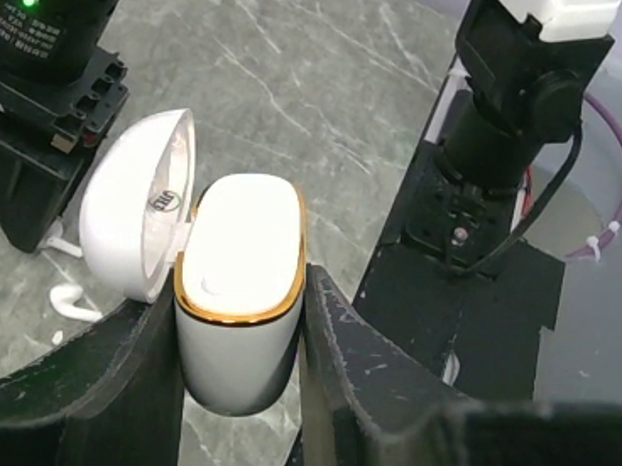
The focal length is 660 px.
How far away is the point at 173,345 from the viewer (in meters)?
0.11

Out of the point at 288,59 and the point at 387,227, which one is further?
the point at 288,59

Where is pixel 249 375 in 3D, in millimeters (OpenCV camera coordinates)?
(-11, 24, 114)

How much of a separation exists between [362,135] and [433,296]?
15.2cm

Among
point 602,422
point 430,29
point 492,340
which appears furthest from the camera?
point 430,29

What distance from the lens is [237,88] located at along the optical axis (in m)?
0.51

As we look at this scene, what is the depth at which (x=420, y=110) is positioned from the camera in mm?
561

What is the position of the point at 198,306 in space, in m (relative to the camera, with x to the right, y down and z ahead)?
(-0.018, 0.012, 0.107)

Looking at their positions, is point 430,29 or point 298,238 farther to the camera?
point 430,29

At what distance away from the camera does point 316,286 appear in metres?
0.12

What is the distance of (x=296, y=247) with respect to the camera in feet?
0.40

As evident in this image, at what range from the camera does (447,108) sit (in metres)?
0.57

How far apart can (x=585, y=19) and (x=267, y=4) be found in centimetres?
32.1

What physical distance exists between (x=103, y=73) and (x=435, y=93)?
339 millimetres

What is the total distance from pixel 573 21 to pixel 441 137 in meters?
0.17

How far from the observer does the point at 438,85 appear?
0.59 metres

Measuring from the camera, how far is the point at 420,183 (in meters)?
0.49

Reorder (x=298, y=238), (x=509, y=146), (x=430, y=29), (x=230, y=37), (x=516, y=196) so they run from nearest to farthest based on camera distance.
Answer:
(x=298, y=238) → (x=509, y=146) → (x=516, y=196) → (x=230, y=37) → (x=430, y=29)

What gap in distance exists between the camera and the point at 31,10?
264mm

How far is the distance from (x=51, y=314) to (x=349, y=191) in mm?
219

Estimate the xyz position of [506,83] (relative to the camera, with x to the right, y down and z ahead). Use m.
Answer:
(0.117, -0.090, 0.400)

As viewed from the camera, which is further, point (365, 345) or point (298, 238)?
point (298, 238)

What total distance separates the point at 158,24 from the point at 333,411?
52.7 centimetres
